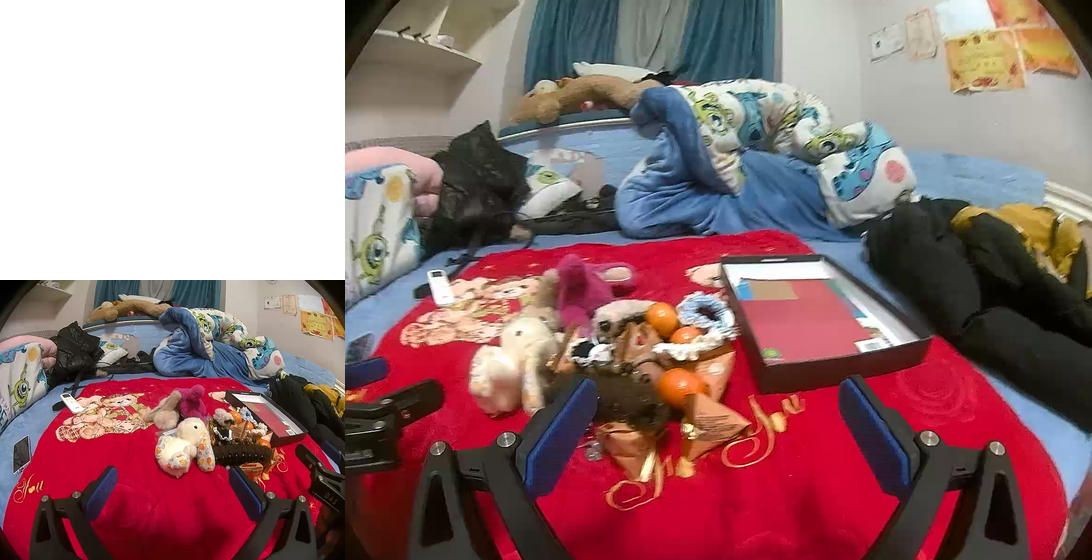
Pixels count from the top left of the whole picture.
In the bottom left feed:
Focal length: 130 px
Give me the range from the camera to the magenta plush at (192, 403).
Approx. 11.8 inches

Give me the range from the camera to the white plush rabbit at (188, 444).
Approx. 8.1 inches

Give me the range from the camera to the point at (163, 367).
Approx. 30.7 inches

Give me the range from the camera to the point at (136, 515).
Approx. 5.7 inches

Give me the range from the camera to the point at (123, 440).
Approx. 10.4 inches

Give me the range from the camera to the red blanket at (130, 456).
Approx. 9.1 inches

